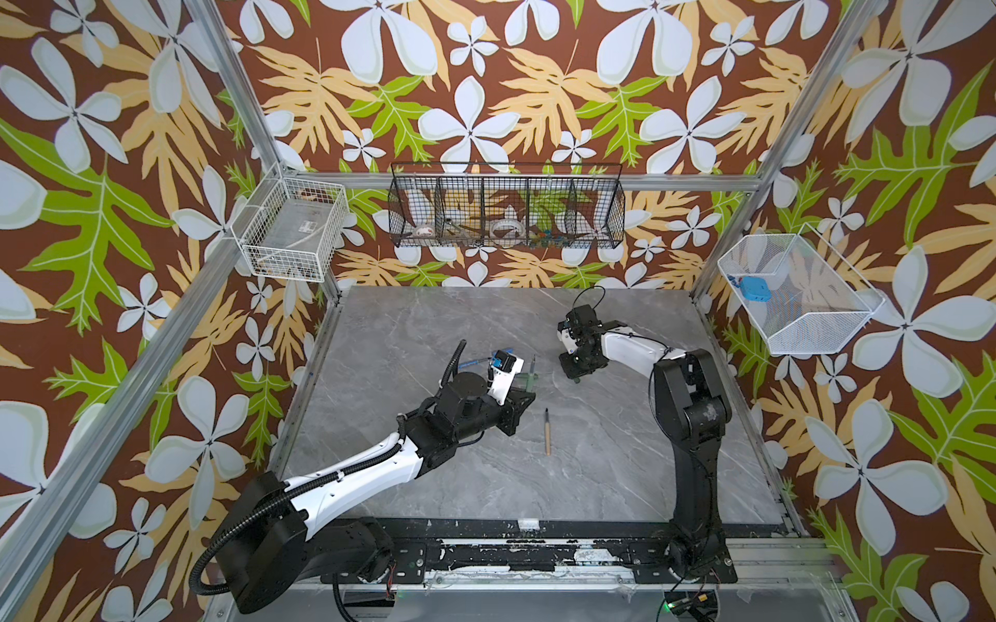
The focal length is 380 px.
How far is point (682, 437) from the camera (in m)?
0.576
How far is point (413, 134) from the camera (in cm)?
87.7
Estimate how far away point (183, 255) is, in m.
0.661
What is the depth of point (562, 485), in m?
0.854
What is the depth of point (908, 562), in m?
0.607
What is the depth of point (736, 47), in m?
0.751
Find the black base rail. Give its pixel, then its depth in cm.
(430, 551), 77.2 cm
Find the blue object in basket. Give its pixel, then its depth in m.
(756, 288), 0.872 m
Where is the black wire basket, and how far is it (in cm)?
(440, 204), 98.6 cm
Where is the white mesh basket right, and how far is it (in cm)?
(804, 297), 82.4 cm
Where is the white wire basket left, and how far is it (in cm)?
(291, 228), 87.4 cm
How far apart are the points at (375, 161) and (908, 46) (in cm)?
102.2
